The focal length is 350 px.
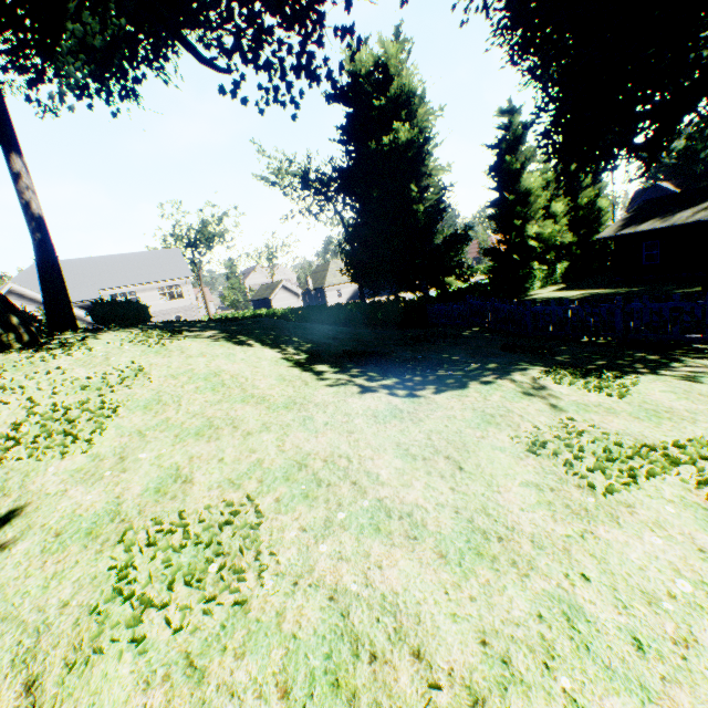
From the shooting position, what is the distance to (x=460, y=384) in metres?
6.81

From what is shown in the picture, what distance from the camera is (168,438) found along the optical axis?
5344mm

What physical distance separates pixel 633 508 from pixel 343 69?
1855 centimetres

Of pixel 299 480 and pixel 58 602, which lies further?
pixel 299 480

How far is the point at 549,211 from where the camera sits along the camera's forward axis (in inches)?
1391

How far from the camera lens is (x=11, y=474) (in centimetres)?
466

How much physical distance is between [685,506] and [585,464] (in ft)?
2.91

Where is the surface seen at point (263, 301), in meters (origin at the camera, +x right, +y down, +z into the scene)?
(-15.19, -8.86, 59.66)

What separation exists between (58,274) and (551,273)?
35134mm

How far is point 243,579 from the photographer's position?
2.89 m

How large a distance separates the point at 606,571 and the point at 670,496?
1.44 m

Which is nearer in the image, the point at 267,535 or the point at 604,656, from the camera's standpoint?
the point at 604,656

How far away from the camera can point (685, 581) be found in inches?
106

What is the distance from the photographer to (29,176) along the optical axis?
40.3 feet

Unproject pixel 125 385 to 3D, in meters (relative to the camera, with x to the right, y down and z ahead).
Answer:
(-4.45, 0.61, 6.89)

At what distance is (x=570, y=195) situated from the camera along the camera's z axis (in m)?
37.5

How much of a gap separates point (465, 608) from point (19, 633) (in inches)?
129

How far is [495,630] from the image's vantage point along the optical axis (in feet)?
7.87

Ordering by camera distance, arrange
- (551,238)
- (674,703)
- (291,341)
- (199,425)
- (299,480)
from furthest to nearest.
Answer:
(551,238), (291,341), (199,425), (299,480), (674,703)

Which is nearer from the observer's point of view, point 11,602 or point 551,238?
point 11,602

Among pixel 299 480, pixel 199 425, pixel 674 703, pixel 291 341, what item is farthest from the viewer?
pixel 291 341

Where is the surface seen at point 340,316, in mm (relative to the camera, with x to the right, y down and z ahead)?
(-1322, -3543, 33844)

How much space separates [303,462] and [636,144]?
93.8ft
